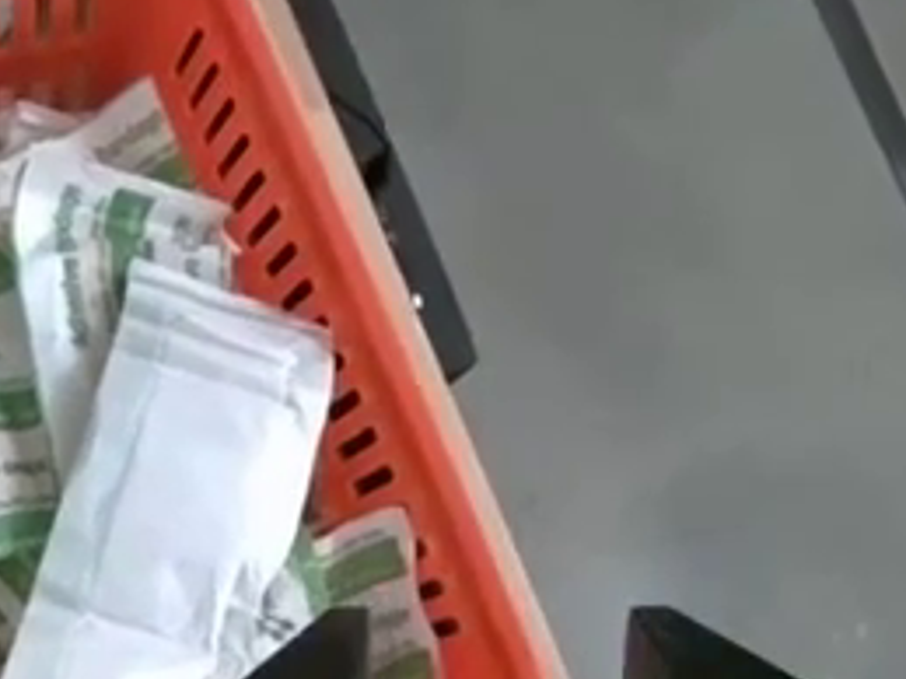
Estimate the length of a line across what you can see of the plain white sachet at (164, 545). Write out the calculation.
Real span ≈ 3.1 cm
Opposite edges: (60, 513), (270, 579)
Span in pixels = √((270 - 60)² + (579 - 513)²) = 220 px
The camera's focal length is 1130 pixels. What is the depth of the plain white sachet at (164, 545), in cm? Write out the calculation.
Depth = focal length · real span / span in pixels = 1130 · 3.1 / 220 = 15.9 cm
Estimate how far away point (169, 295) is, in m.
0.18
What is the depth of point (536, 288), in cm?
129.8
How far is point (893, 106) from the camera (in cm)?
159.7
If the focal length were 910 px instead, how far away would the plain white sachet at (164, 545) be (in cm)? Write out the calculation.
Depth = focal length · real span / span in pixels = 910 · 3.1 / 220 = 12.8 cm
